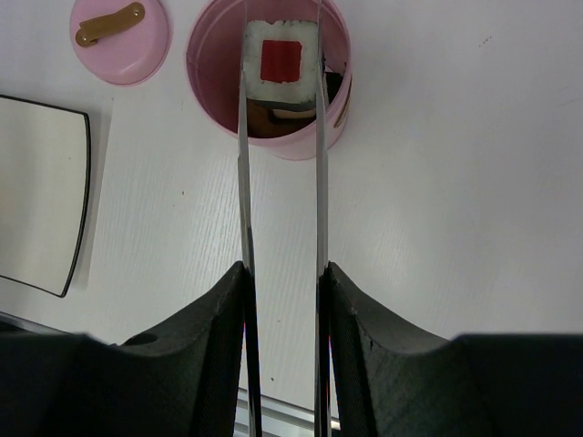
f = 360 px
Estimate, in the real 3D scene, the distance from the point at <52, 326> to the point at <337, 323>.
47.2 centimetres
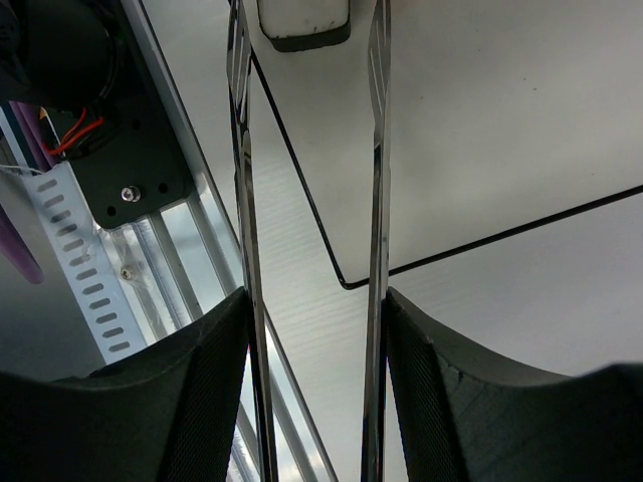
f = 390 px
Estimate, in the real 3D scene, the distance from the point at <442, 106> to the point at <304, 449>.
22.6 centimetres
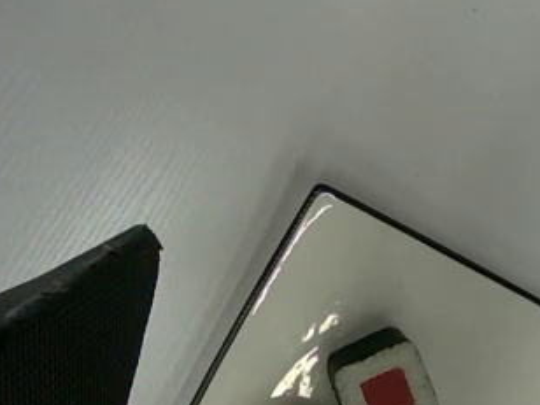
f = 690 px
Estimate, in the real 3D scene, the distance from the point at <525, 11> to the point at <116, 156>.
22.5 centimetres
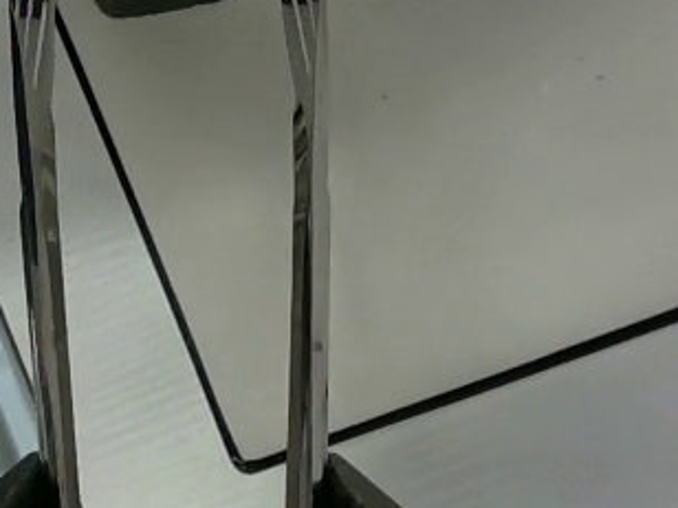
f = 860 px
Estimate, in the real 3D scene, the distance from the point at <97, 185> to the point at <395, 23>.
9.3 centimetres
